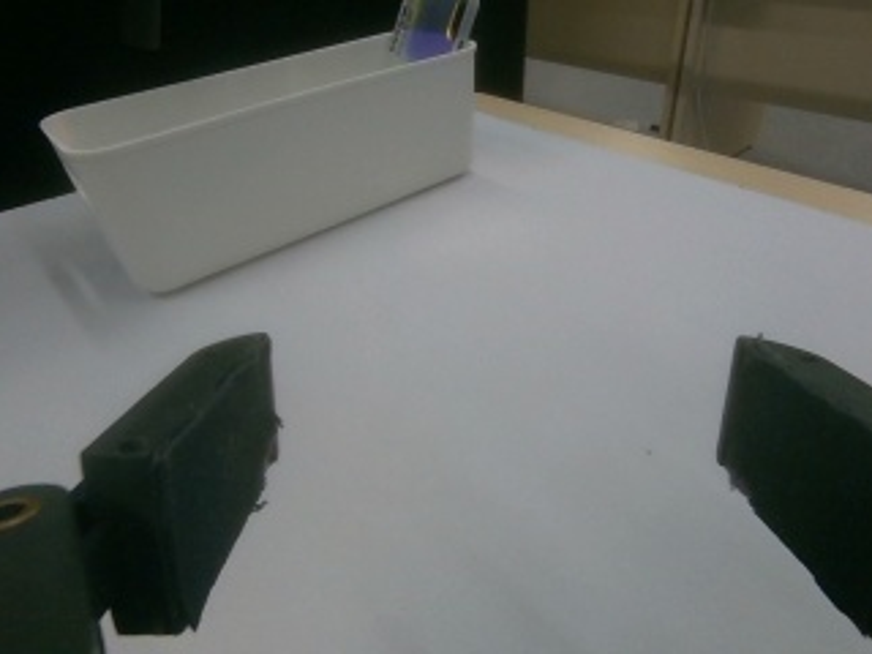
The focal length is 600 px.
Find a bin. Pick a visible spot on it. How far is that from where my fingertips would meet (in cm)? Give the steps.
Where the fingertips would meet: at (490, 361), depth: about 11.2 cm
Bin: at (276, 164), depth: about 35.3 cm
Forward = object depth - fingertip depth = 35.3 - 11.2 = 24.1 cm
Right of the fingertips: about -10.8 cm
Down from the fingertips: about -10.3 cm
Distance = sqrt(forward^2 + right^2 + down^2) = sqrt(24.1^2 + (-10.8)^2 + (-10.3)^2) = 28.3 cm
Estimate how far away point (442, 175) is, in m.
0.44
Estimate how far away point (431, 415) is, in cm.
26.5
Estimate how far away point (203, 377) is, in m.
0.08
